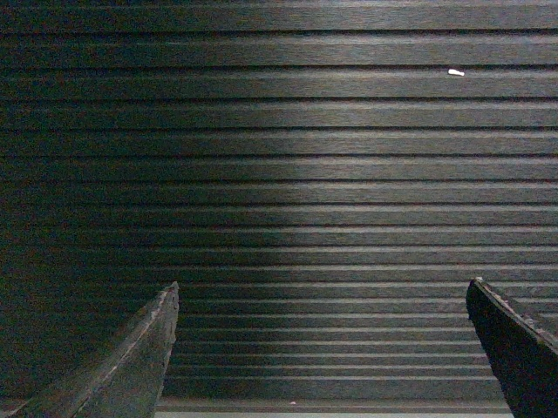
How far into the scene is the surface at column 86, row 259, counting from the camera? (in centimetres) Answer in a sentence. The distance between the lens and the surface at column 86, row 259 is 35.1 cm.
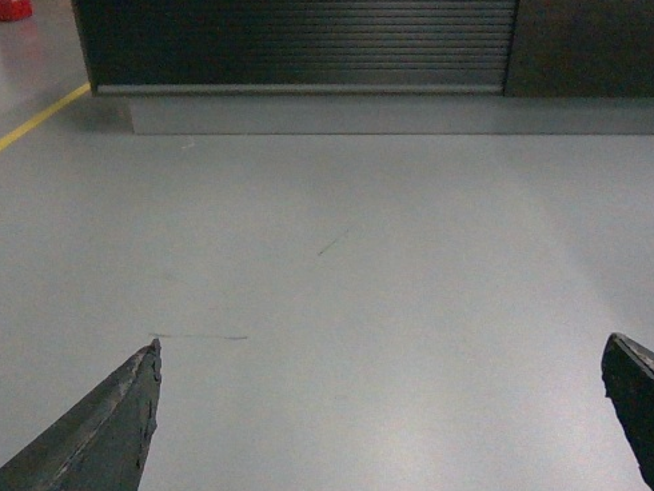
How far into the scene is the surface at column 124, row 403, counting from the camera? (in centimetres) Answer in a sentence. The distance between the lens and the surface at column 124, row 403 is 8.5 cm.
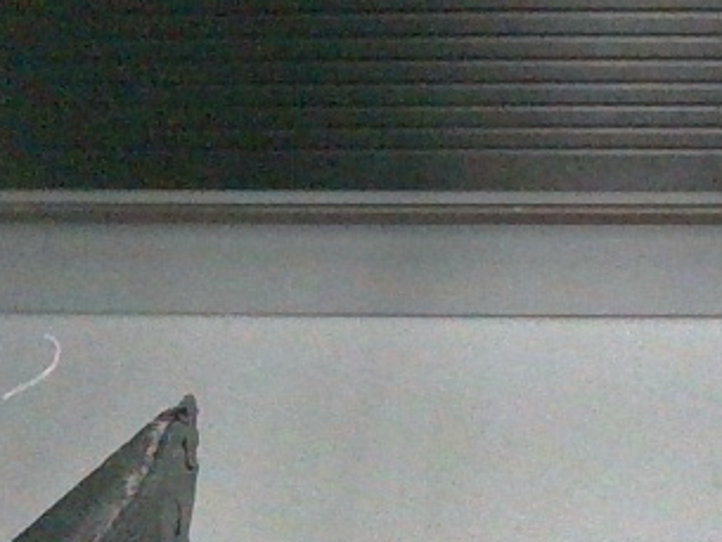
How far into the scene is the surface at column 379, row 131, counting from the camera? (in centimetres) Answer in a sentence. The distance between the lens and the surface at column 379, row 131 is 89.6 cm.
